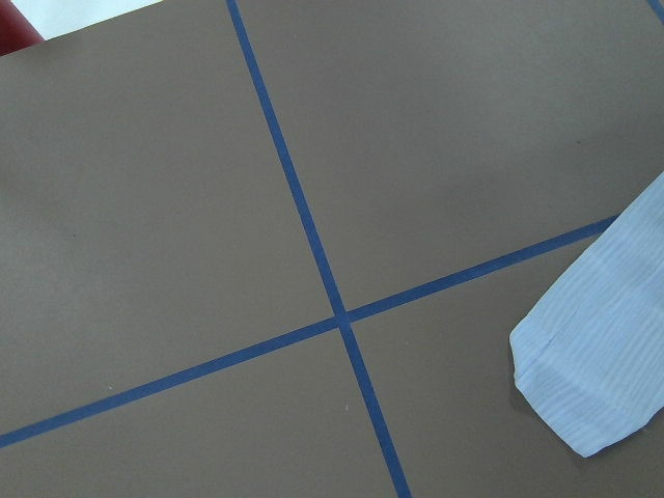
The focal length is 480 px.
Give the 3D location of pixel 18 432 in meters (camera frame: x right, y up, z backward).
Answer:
(-0.262, -0.150, -0.400)

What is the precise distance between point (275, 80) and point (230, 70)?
49 millimetres

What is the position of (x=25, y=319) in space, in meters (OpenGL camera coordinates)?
(-0.274, -0.060, -0.429)

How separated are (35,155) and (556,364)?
517mm

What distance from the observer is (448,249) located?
1.375 feet

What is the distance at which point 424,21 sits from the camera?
49.5 centimetres

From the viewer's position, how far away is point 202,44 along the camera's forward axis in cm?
50.7

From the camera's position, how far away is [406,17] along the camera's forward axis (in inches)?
19.62

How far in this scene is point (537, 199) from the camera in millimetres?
427

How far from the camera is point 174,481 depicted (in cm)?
37.9

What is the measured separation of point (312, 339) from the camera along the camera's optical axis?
0.40 meters

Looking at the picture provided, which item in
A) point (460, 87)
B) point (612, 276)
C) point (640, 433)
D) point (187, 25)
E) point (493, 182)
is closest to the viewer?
point (640, 433)

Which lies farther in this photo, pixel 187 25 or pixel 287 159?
pixel 187 25

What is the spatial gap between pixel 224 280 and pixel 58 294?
15.2 cm

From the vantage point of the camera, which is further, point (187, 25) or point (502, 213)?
point (187, 25)

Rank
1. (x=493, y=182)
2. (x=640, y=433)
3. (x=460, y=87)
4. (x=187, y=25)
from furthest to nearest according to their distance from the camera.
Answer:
(x=187, y=25)
(x=460, y=87)
(x=493, y=182)
(x=640, y=433)

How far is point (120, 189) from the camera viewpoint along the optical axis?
0.46 m

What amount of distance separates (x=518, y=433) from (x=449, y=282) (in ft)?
0.42

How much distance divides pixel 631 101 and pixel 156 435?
515mm

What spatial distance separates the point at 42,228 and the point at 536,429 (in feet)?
1.53

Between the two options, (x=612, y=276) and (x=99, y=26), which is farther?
(x=99, y=26)

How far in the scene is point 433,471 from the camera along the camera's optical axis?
367mm

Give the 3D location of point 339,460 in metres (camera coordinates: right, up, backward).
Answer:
(0.006, -0.162, -0.374)
